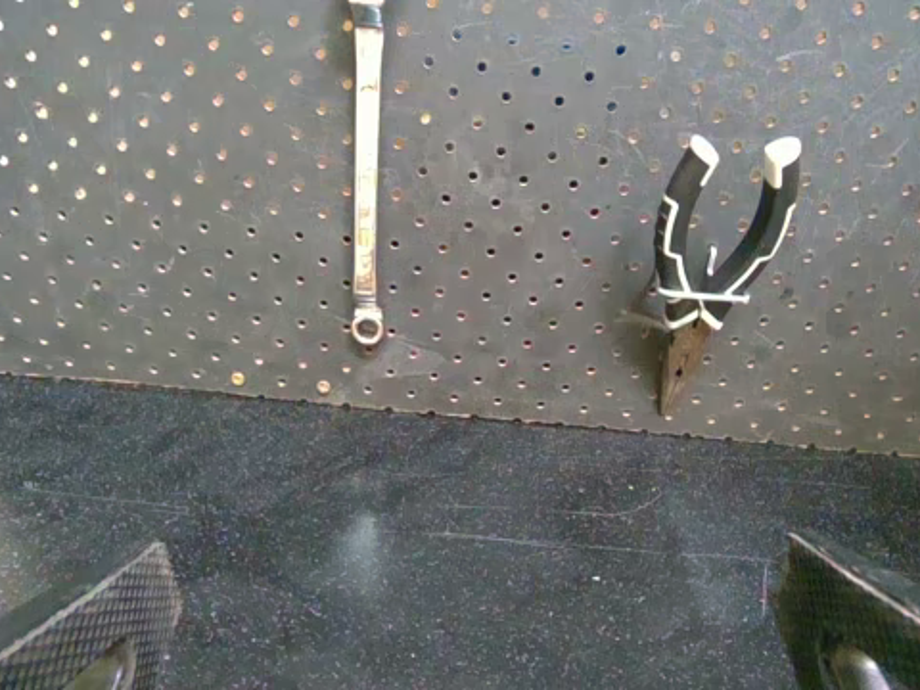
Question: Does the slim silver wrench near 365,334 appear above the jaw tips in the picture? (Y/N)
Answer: Y.

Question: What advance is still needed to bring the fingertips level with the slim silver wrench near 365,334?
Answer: Approx. 246 mm.

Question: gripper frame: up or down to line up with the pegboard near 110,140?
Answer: To aim directly at the pegboard near 110,140, the end effector must shift, in its own frame, up.

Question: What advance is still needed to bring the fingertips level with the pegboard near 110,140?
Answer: Approx. 247 mm.

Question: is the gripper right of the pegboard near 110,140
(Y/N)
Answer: Y

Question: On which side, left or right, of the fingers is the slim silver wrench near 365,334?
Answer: Pretty sure it's left.

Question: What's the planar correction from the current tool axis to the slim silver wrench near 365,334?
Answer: You'd move 70 mm to the left and 78 mm down.

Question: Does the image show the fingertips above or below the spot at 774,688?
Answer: The fingertips appear above the spot at 774,688 in the image.

